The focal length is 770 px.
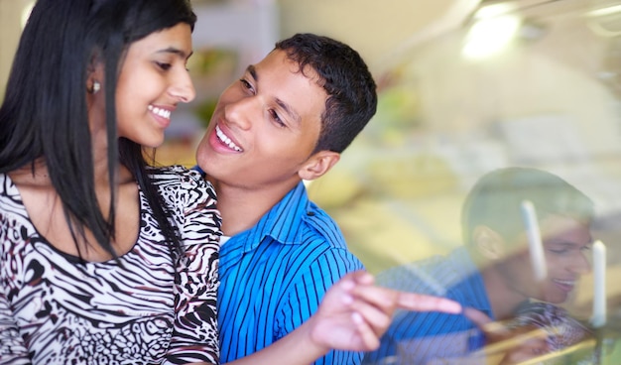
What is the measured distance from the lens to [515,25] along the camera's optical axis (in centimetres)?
174

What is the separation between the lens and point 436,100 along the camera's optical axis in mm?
2420

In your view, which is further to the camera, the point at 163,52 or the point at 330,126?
the point at 330,126

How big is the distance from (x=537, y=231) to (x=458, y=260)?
0.26 metres

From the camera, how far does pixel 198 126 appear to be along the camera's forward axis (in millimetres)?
4426

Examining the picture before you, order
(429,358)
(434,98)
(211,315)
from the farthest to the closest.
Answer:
(434,98) → (429,358) → (211,315)

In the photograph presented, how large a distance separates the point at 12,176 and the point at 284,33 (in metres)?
3.26

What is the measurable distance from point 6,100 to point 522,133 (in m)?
1.12

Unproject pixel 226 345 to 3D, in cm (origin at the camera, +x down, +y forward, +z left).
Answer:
(30, 142, 15)

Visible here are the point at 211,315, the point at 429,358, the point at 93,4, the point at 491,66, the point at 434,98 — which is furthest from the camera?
the point at 434,98

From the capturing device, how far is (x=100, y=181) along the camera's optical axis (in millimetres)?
1220

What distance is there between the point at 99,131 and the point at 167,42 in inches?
6.8

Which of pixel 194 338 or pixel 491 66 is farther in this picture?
pixel 491 66

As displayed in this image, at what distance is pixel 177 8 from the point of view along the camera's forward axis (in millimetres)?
1146

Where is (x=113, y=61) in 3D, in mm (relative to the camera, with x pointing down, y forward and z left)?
(-167, 1071, 274)

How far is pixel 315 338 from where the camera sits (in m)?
1.14

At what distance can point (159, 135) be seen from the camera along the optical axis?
117 cm

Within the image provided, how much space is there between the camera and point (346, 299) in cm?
106

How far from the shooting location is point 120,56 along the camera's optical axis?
1.08 m

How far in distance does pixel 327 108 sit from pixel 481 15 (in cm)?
52

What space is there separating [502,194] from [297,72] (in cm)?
52

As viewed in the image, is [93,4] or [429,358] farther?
[429,358]

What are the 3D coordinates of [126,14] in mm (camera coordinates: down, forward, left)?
(-236, 1083, 258)
